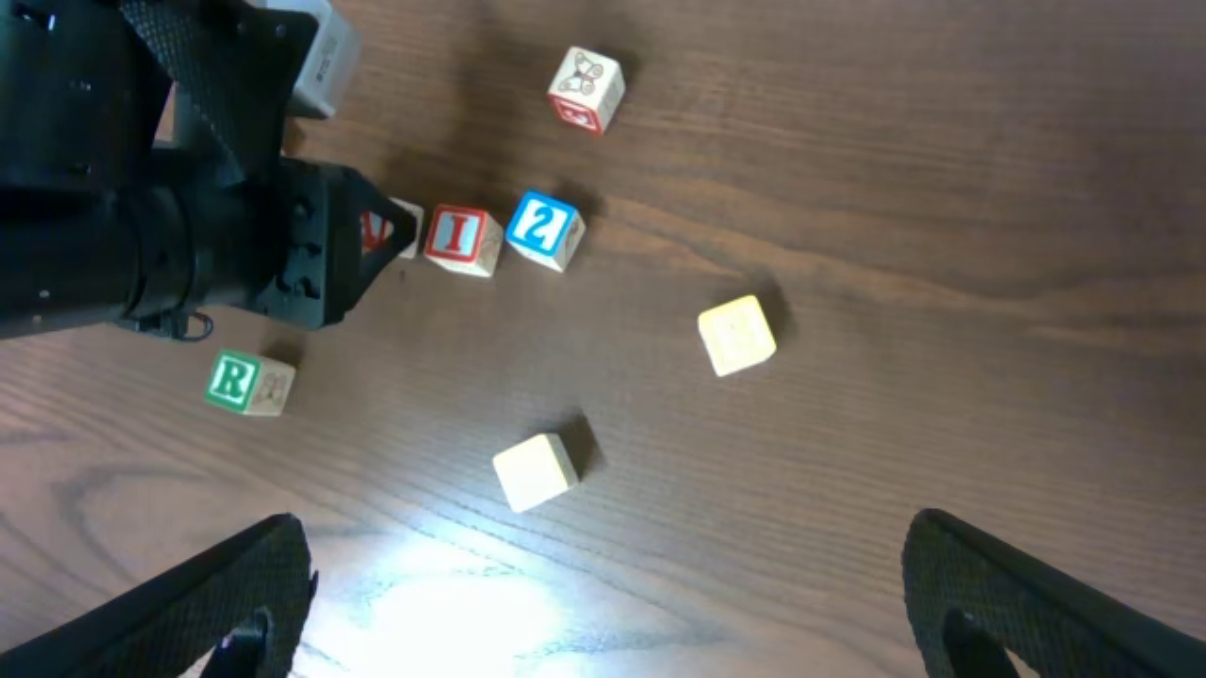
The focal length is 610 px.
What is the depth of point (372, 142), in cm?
38.0
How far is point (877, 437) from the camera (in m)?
0.304
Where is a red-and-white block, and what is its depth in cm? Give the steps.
Pixel: (466, 232)
Edge pixels: (430, 233), (501, 247)
Size in pixels = √((501 − 430)² + (247 − 233)²) = 72 px
Actual size ≈ 3.8 cm
Distance from the camera = focal length × actual size / size in pixels = 610 × 3.8 / 72 = 32.2 cm
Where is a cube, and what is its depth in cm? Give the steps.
Pixel: (534, 468)
Edge pixels: (503, 487), (565, 455)
Size in pixels = √((565 − 503)² + (487 − 455)²) = 70 px
Actual size ≈ 3.4 cm
Distance from the camera = focal length × actual size / size in pixels = 610 × 3.4 / 70 = 29.6 cm
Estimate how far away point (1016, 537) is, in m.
0.286
